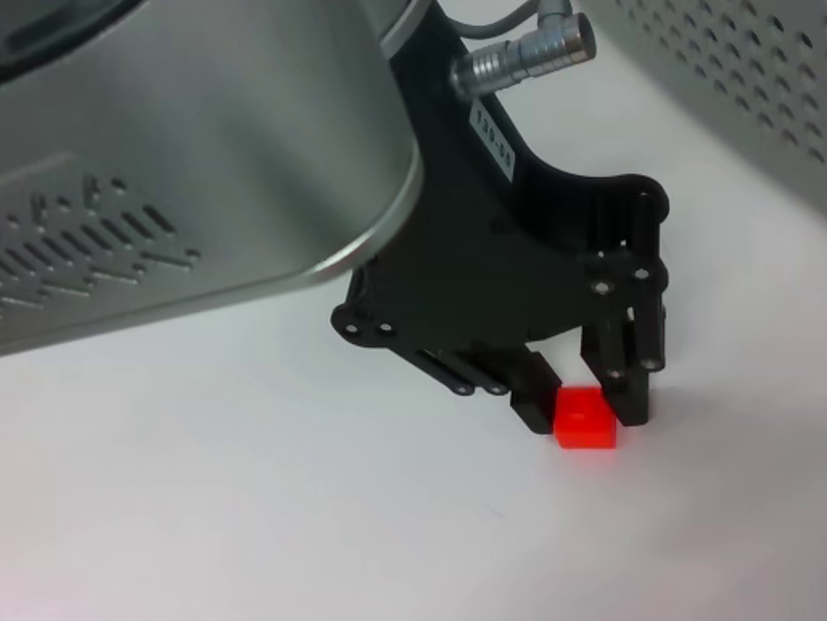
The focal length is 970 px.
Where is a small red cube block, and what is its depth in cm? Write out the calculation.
Position in the image: (584, 415)
Opposite edges: (585, 386), (585, 449)
Span in the image = 449 - 386 = 63 px
True span ≈ 1.8 cm
Distance = focal length * true span / span in the image = 970 * 1.8 / 63 = 27.7 cm
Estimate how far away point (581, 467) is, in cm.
28.0
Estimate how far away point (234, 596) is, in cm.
30.3
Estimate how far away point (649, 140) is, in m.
0.343
